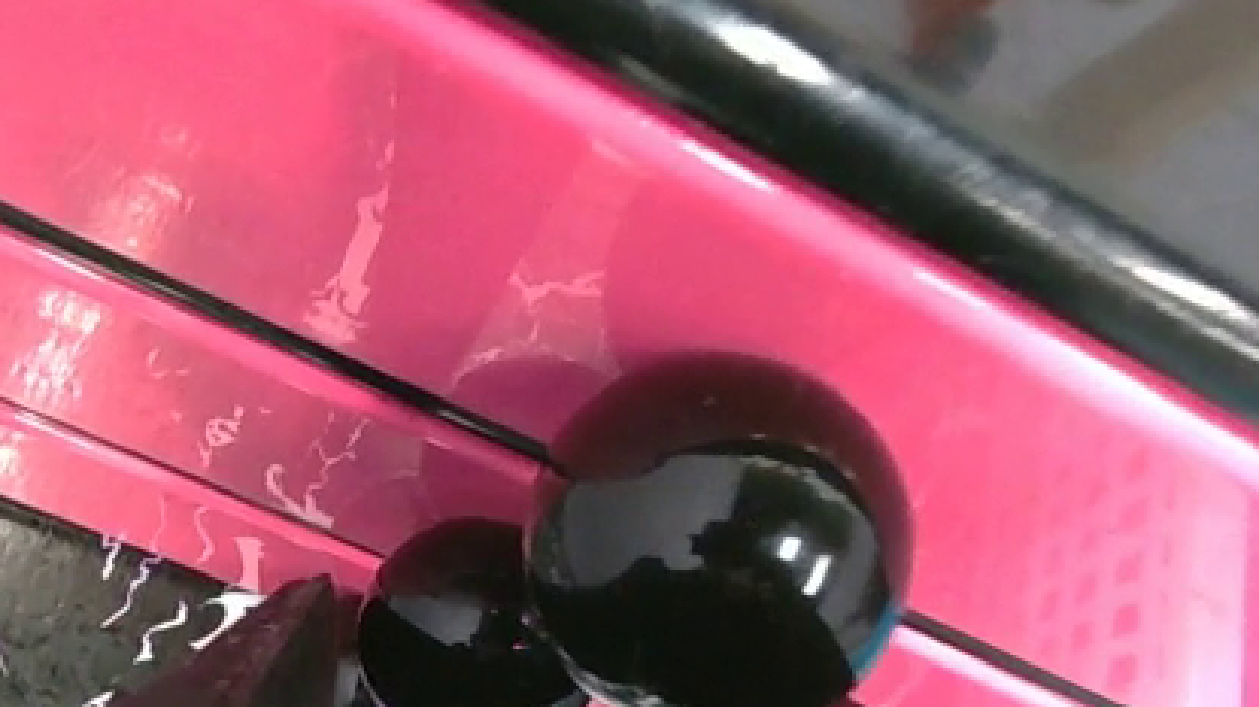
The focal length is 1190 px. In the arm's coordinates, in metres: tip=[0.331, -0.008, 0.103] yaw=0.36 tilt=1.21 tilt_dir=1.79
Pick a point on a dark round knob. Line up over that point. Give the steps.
Dark round knob: at (717, 544)
Where the gripper would land: (514, 625)
Offset right in the image ~ -0.010 m (measured parallel to the ground, though from here the point appears right of the landing spot)
Offset up in the image ~ -0.006 m (measured parallel to the ground, though from here the point appears above the landing spot)
Image right, in the arm's axes = (cos(yaw), sin(yaw)) = (cos(0.36), sin(0.36)) = (0.936, 0.352)
Image up, in the arm's axes = (-sin(yaw), cos(yaw)) = (-0.352, 0.936)
Move = offset right * image right + offset up * image up = -0.010 * (0.936, 0.352) + (-0.006) * (-0.352, 0.936) = (-0.007, -0.009) m
Target = tip + move = (0.331, -0.008) + (-0.007, -0.009) = (0.324, -0.017) m
Length of the move = sqrt((-0.007)**2 + (-0.009)**2) = 0.011 m
Lined up already (within 0.02 m)? 0.011 < 0.02, so yes
